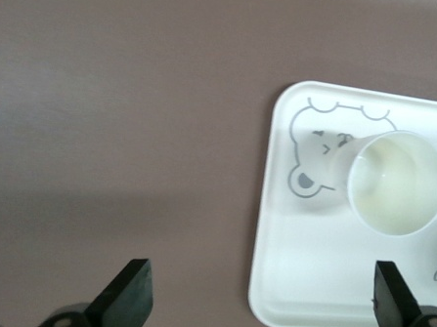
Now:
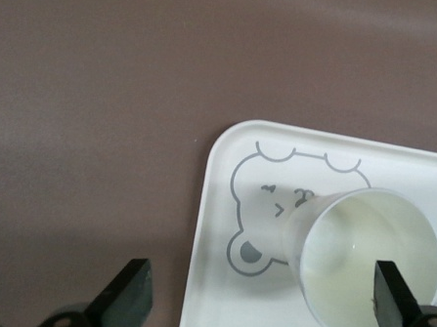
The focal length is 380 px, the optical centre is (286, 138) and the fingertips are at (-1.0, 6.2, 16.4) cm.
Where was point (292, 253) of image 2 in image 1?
[339, 179]
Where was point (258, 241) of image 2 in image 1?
[311, 172]
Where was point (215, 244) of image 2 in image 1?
[279, 175]
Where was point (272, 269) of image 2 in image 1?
[321, 193]
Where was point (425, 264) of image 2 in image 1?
out of view
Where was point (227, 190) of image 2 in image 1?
[287, 135]
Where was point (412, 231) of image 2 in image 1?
[428, 164]
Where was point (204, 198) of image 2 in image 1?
[272, 142]
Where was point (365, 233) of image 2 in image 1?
[392, 166]
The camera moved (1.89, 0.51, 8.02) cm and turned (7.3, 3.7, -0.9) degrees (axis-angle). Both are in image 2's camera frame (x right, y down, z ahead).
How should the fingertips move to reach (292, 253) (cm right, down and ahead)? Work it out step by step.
In image 1: (339, 179)
Lens distortion: small
Corrected for the turn = (339, 179) rotated by (-7.3, -3.7, 0.9) degrees = (314, 229)
Shift in y = 229 - 253 = -24 px
Pixels from centre = 229 - 138 = 91 px
Depth = (focal length × move down - pixels from centre × move ahead) / shift = (380 × 0.51 - 91 × 8.02) / (-24) = (193.8 - 729.82) / (-24) = -536.02 / (-24) = 22.3 cm
Right of the camera = (x - centre x) × depth / focal length = (292 - 286) × 22.3 / 380 = 0.4 cm
Down from the camera = (y - centre y) × depth / focal length = (253 - 138) × 22.3 / 380 = 6.7 cm
From the fingertips = (right, down, depth) - fingertips = (0.4, 6.7, 22.3) - (-1.0, 6.2, 16.4) = (1.4, 0.5, 5.9) cm
Between the fingers? no
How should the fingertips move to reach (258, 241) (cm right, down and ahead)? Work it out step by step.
In image 1: (311, 172)
Lens distortion: small
Corrected for the turn = (311, 172) rotated by (-7.3, -3.7, 0.9) degrees = (286, 222)
Shift in x = 286 - 258 = 28 px
Pixels from centre = 286 - 286 = 0 px
Depth = (focal length × move right - pixels from centre × move ahead) / shift = (380 × 1.89 - 0 × 8.02) / 28 = (718.2 - 0) / 28 = 718.2 / 28 = 25.7 cm
Right of the camera = (x - centre x) × depth / focal length = (258 - 286) × 25.7 / 380 = -1.9 cm
Down from the camera = (y - centre y) × depth / focal length = (241 - 138) × 25.7 / 380 = 7.0 cm
From the fingertips = (right, down, depth) - fingertips = (-1.9, 7.0, 25.7) - (-1.0, 6.2, 16.4) = (-0.9, 0.8, 9.3) cm
Between the fingers? no
